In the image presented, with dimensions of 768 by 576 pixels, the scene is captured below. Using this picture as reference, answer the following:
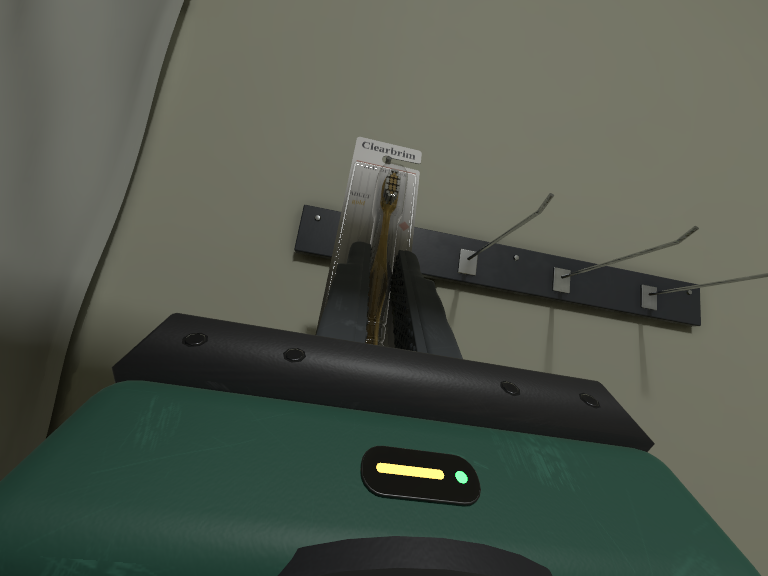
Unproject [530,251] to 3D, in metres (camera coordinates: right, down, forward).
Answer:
(0.195, -0.048, 0.411)

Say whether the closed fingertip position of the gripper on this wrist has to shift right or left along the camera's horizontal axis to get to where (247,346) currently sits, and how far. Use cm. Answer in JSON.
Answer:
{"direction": "left", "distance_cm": 2.8}

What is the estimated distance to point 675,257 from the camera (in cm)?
45.8

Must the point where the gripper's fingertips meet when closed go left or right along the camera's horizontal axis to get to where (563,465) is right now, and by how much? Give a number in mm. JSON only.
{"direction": "right", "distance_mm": 34}

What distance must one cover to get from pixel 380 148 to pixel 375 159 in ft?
0.038

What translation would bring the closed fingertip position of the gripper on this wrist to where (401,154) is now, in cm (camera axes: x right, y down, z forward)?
(1.5, -8.6, 4.7)

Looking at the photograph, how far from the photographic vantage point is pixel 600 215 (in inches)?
17.78

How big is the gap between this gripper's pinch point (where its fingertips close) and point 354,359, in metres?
0.119

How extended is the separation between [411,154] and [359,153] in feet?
0.130

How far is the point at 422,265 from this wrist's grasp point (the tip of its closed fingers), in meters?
0.209

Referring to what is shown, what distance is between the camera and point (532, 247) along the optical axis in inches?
16.86

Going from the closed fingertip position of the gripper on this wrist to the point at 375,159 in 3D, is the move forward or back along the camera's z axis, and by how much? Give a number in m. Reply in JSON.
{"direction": "forward", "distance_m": 0.041}

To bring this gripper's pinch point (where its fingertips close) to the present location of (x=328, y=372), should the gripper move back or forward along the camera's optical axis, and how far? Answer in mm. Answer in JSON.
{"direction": "back", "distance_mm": 120}

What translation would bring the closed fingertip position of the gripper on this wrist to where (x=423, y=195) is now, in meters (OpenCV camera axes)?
(0.055, -0.111, 0.233)

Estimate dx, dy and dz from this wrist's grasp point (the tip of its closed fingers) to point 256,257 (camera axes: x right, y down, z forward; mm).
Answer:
(-153, -23, 190)

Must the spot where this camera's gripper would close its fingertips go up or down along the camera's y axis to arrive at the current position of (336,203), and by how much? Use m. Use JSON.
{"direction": "up", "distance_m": 0.095}

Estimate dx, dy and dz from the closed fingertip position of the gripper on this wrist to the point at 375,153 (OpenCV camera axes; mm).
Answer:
(-4, -85, 43)

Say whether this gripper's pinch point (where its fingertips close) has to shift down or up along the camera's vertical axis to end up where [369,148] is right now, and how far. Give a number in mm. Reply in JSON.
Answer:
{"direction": "up", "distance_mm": 89}

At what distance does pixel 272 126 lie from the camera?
1.328ft
